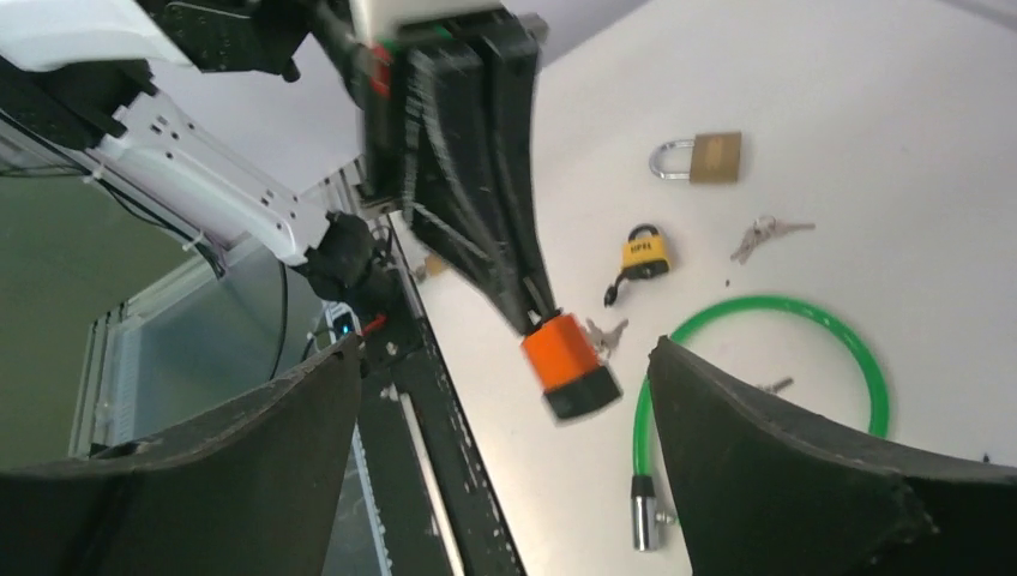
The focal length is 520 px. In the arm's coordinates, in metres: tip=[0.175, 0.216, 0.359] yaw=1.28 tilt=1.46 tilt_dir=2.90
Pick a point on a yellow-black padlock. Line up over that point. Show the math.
Yellow-black padlock: pixel (644, 252)
Where the gripper would land: (675, 517)
Gap right in the picture: about 0.012 m, ignoring height (the point only appears left of the landing spot because of the viewpoint)
Gap up in the picture: about 0.249 m
Picture right, in the arm's axes = (cos(yaw), sin(yaw)) = (cos(1.28), sin(1.28)) = (0.287, 0.958)
Picture up, in the arm's axes = (-sin(yaw), cos(yaw)) = (-0.958, 0.287)
Move = gap right * picture right + gap up * picture up = 0.012 * (0.287, 0.958) + 0.249 * (-0.958, 0.287) = (-0.235, 0.083) m
Goal = tip + move = (0.175, 0.216) + (-0.235, 0.083) = (-0.060, 0.299) m
Distance to move = sqrt((-0.235)^2 + 0.083^2) = 0.249 m
Lined up to begin with (within 0.02 m)? 0.249 >= 0.02, so no
